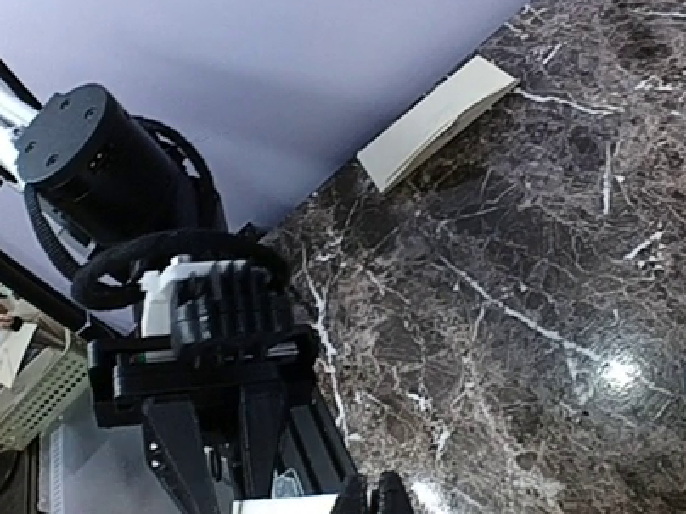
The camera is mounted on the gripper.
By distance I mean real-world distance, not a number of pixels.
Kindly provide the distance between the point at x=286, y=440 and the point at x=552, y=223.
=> About 33.8 centimeters, straight-line.
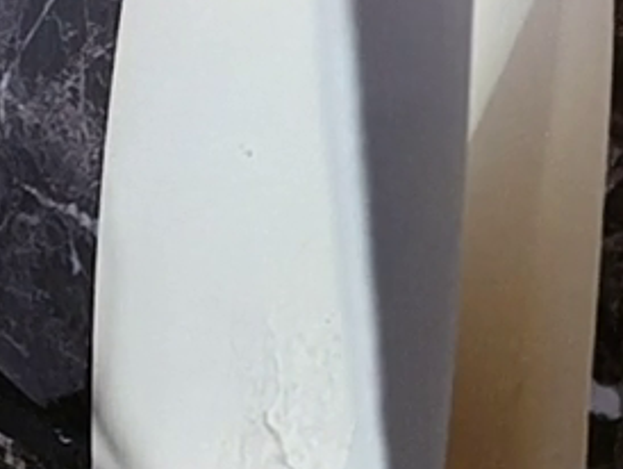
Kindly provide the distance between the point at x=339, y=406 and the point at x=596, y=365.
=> About 5.3 centimeters, straight-line.
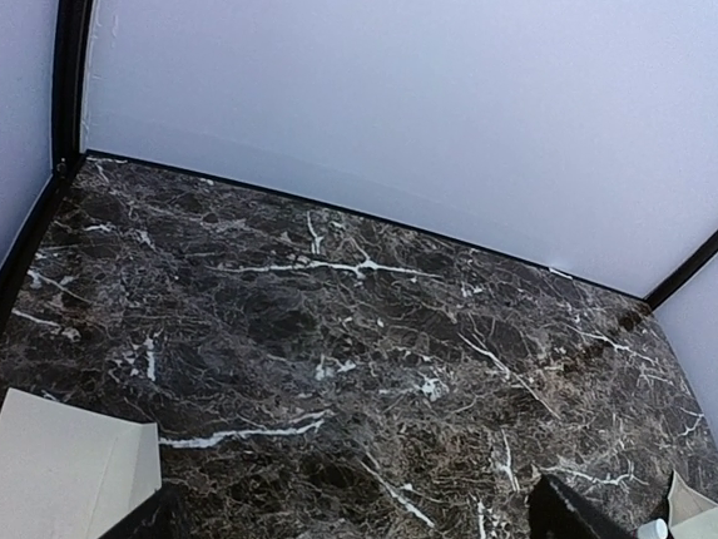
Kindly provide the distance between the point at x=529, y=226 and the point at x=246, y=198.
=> About 43.9 centimeters, straight-line.
